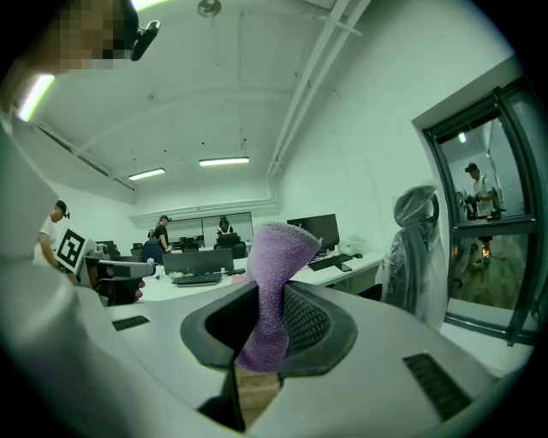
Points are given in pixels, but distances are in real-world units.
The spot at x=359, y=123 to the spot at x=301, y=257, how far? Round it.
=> approx 1.7 meters
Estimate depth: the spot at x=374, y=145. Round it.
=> I'd say 1.0 meters.
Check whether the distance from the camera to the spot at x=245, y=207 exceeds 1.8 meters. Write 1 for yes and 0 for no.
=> 1
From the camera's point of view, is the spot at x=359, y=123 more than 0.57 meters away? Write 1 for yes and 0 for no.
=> 1
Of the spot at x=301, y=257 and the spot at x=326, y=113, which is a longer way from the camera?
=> The spot at x=326, y=113 is more distant.
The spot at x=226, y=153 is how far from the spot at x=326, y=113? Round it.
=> ~2.8 meters
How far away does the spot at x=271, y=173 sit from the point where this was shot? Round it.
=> 4.0 meters.
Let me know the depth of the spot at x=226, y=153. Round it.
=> 3.3 meters or so.
